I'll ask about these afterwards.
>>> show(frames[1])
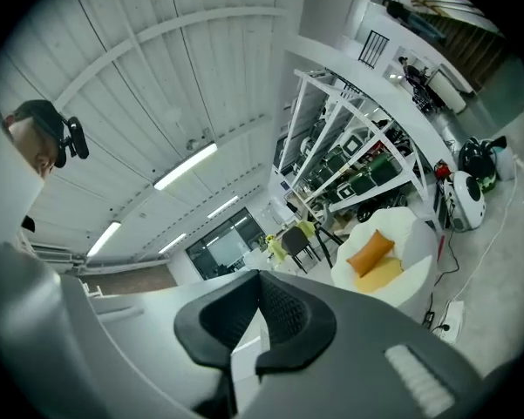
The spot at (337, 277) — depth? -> Approximately 101 cm.
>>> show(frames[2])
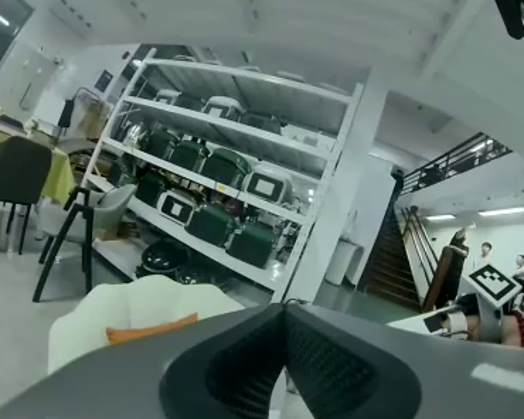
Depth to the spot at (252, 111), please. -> Approximately 150 cm.
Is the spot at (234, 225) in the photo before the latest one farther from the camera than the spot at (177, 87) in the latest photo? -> Yes.
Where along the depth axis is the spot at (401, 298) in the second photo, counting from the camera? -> Approximately 326 cm.
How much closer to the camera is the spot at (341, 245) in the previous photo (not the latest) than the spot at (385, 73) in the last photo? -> 45 cm.
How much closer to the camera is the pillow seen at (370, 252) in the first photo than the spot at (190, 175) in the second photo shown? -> 58 cm.
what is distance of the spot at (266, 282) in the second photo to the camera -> Approximately 124 cm.
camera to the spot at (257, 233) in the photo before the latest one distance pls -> Approximately 532 cm.
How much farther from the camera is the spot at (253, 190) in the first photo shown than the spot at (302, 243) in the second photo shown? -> 418 cm.
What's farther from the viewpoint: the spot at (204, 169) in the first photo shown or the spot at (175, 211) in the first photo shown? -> The spot at (175, 211) in the first photo shown.
